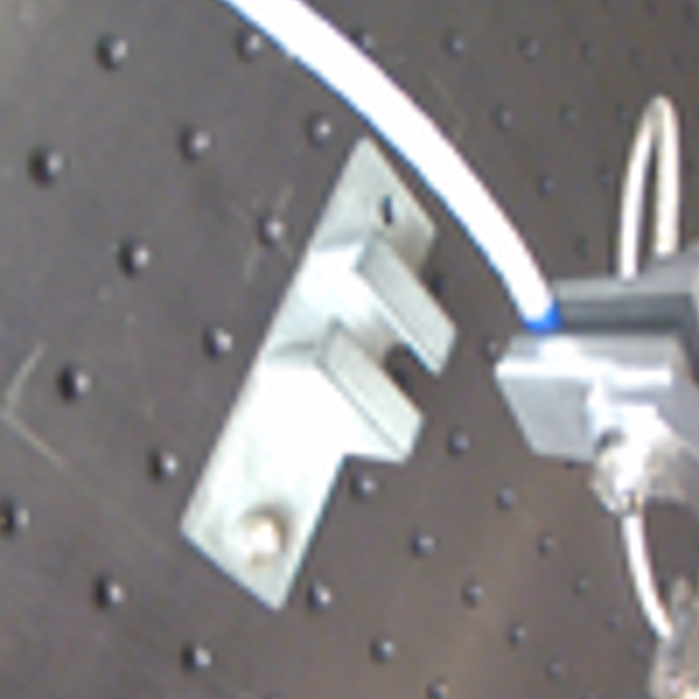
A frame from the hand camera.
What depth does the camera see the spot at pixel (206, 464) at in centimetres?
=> It's roughly 16.2 cm from the lens.
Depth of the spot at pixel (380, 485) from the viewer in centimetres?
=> The spot at pixel (380, 485) sits about 19.0 cm away.
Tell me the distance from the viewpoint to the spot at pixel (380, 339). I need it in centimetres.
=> About 18.6 cm.
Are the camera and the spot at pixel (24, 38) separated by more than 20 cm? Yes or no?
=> No.
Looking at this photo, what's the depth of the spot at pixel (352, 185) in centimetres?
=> Roughly 18.3 cm from the viewpoint.
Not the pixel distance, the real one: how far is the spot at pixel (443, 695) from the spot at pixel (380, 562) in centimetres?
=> 4.1 cm or so.
